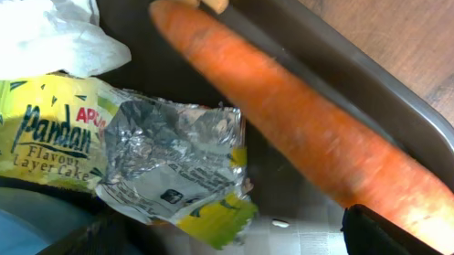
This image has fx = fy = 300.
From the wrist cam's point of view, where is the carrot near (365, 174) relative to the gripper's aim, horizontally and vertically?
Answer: 4.2 cm right, then 1.6 cm up
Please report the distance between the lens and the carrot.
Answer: 9.2 cm
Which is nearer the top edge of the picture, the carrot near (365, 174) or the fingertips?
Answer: the carrot near (365, 174)
